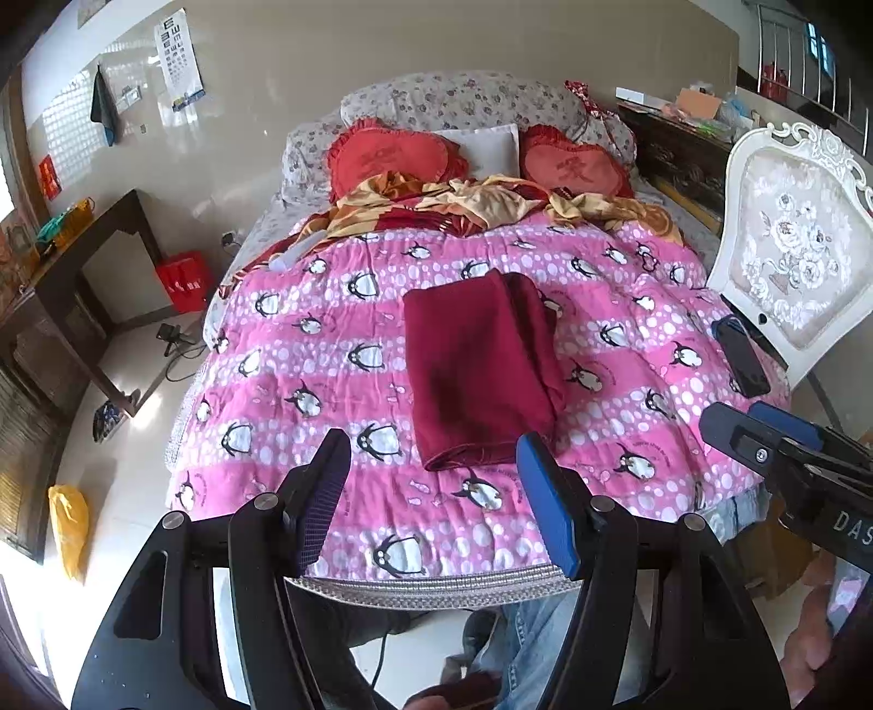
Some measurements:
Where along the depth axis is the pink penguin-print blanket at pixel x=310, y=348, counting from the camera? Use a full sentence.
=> The pink penguin-print blanket at pixel x=310, y=348 lies at roughly 48.2 cm from the camera.
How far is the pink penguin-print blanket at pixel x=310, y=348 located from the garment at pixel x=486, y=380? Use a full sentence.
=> A straight line from the pink penguin-print blanket at pixel x=310, y=348 to the garment at pixel x=486, y=380 would be 26.4 cm long.
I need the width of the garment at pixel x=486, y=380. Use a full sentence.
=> The width of the garment at pixel x=486, y=380 is 17.8 cm.
